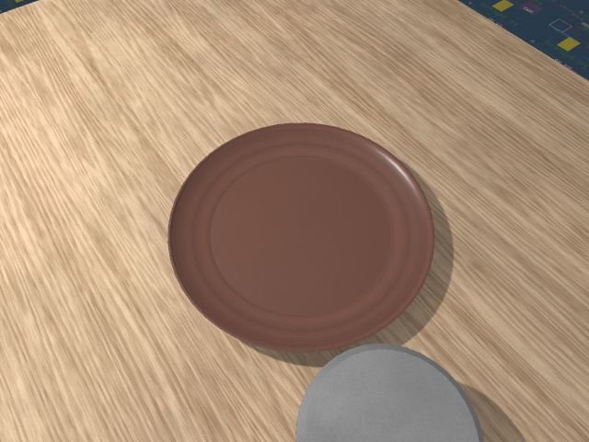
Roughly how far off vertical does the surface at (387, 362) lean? 90 degrees
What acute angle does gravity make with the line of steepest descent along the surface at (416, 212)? 65 degrees
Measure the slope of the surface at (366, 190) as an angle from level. 1 degree
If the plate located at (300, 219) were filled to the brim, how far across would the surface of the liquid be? 0.166 meters
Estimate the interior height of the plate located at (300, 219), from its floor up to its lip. 0.011 meters
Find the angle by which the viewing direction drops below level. 58 degrees
